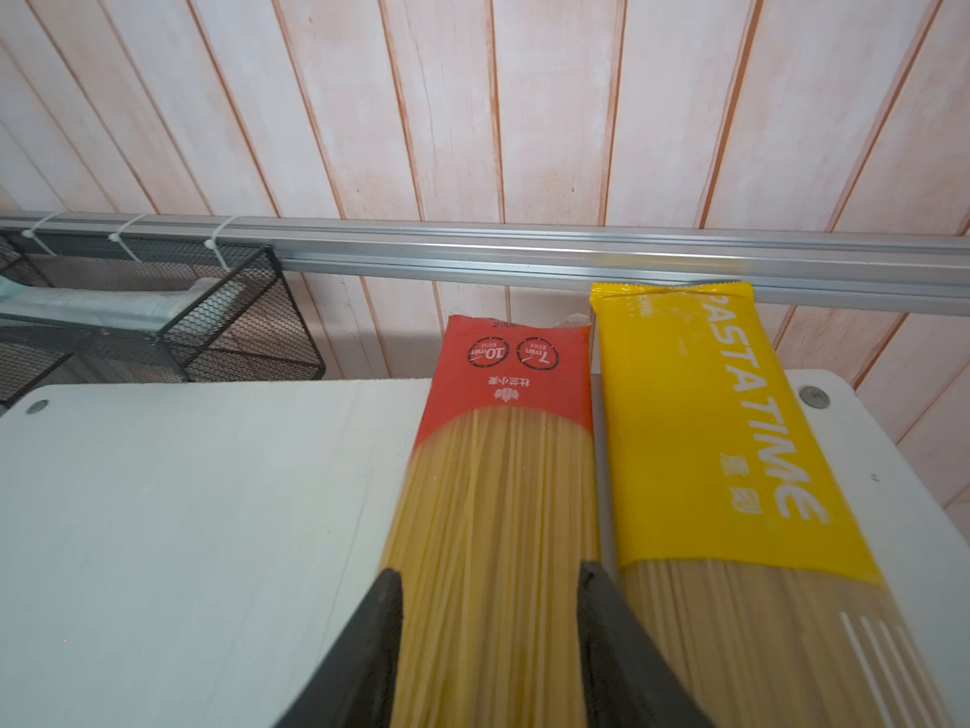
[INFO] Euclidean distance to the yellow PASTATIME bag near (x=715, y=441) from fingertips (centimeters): 11.4
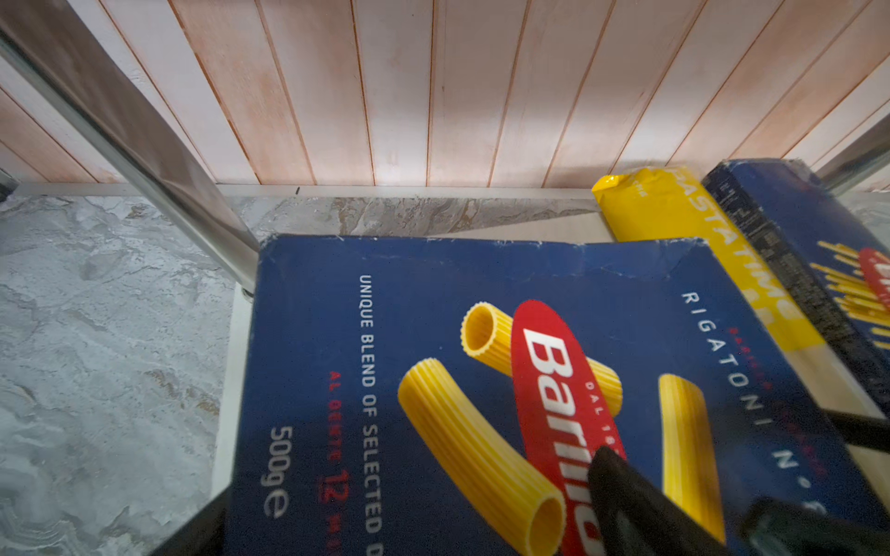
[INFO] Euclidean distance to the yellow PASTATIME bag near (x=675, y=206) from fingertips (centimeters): 24.7
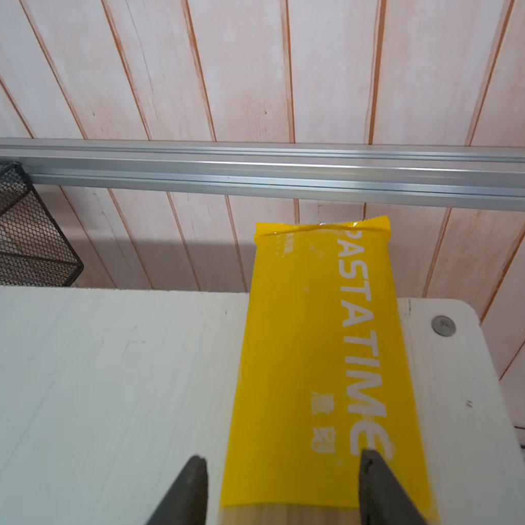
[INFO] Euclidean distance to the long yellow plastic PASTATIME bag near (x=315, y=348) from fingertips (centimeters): 6.9
